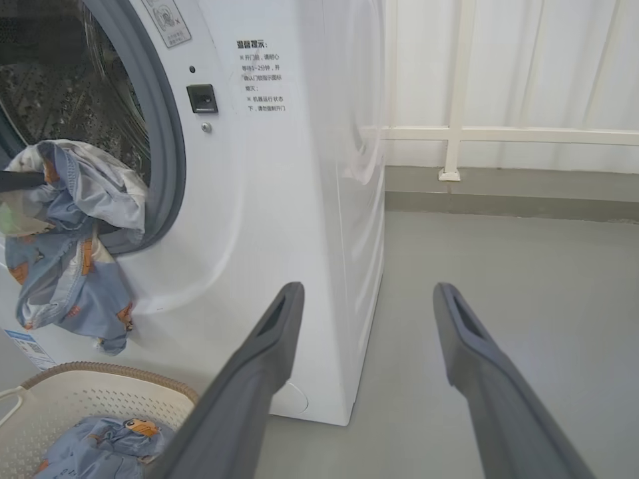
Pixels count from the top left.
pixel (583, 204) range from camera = 90.6 cm
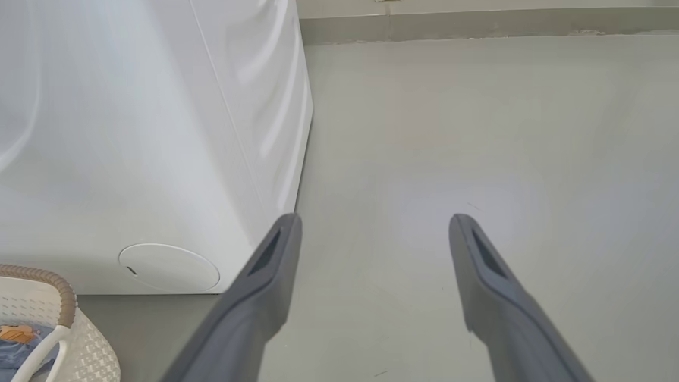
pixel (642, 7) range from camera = 87.1 cm
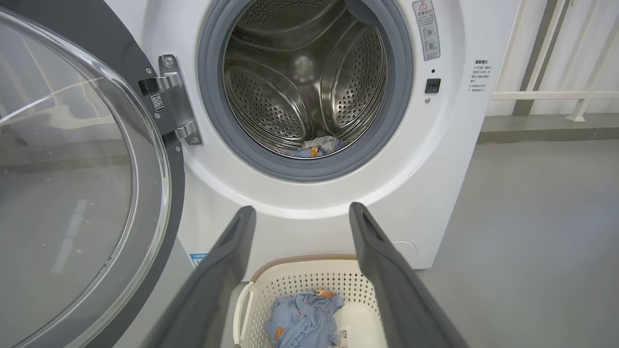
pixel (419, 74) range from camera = 35.8 cm
